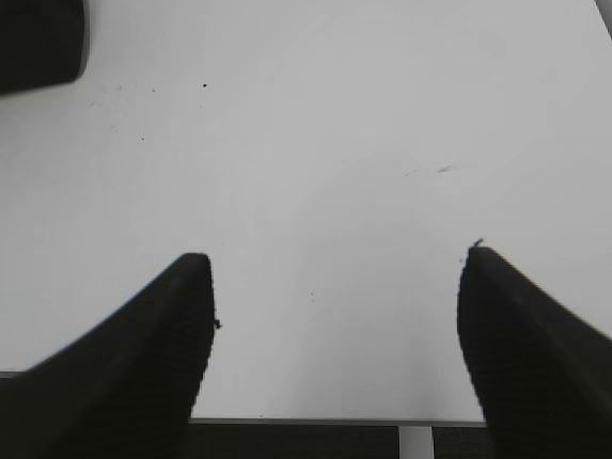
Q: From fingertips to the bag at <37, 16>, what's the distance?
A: about 0.407 m
